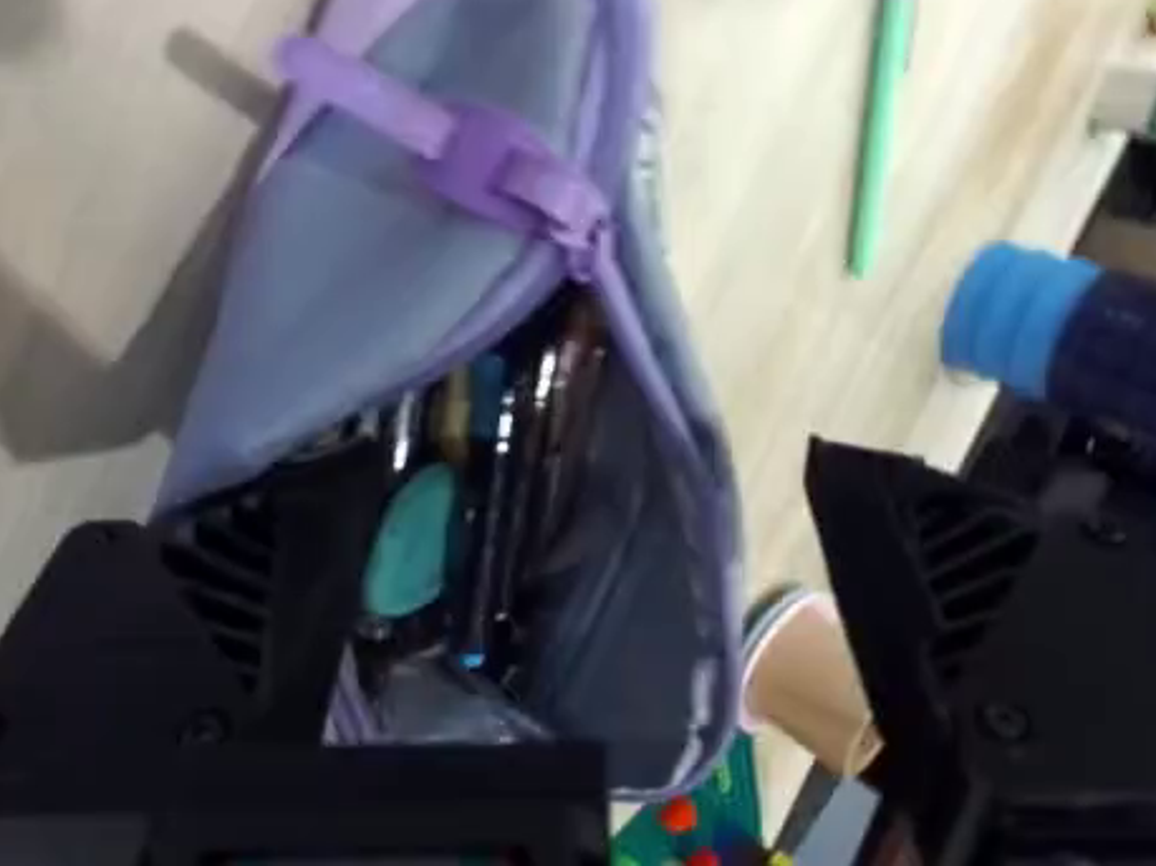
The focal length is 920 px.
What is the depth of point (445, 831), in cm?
10.5
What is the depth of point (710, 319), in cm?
34.5
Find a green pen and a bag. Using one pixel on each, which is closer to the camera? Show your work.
Green pen: pixel (897, 6), depth ≈ 33.4 cm
Bag: pixel (448, 225), depth ≈ 17.6 cm
Comparison: 17.6 < 33.4
Closer: bag
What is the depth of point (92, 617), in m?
0.147
